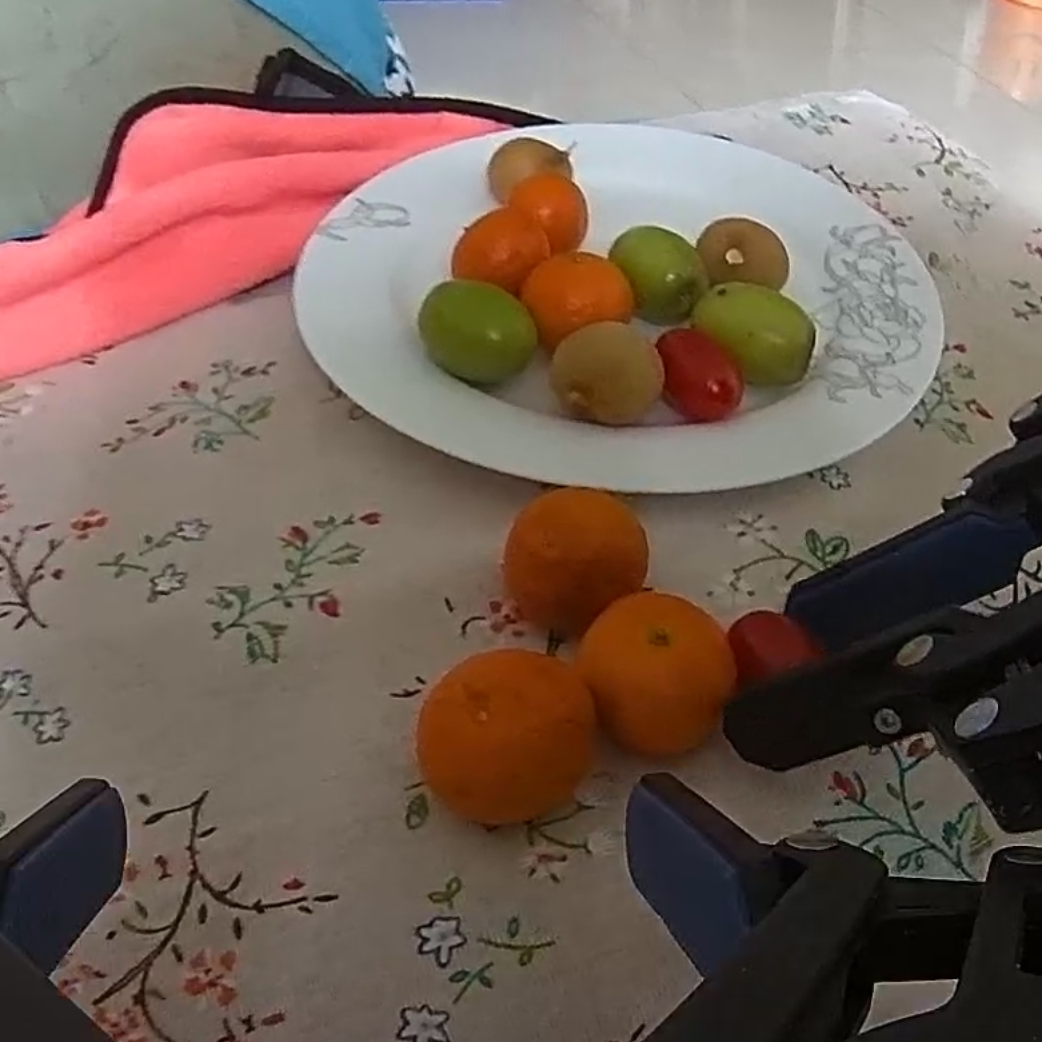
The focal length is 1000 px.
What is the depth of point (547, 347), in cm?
27.2
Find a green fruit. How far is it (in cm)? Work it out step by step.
Position in the image: (472, 327)
Opposite edges: (422, 304), (530, 359)
Size in the image = √((530 - 422)² + (359 - 304)²) = 121 px
Actual size ≈ 3.3 cm
Depth = focal length · actual size / size in the image = 1000 · 3.3 / 121 = 27.3 cm
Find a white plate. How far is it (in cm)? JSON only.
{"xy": [383, 243], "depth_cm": 32.3}
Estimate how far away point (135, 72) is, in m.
0.381
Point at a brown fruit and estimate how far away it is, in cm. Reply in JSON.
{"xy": [739, 248], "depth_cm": 27.4}
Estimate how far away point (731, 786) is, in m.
0.186
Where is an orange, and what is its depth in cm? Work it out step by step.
Position in the image: (510, 718)
Opposite edges: (415, 737), (594, 737)
Size in the image = 594 - 415 = 179 px
Actual size ≈ 3.3 cm
Depth = focal length · actual size / size in the image = 1000 · 3.3 / 179 = 18.4 cm
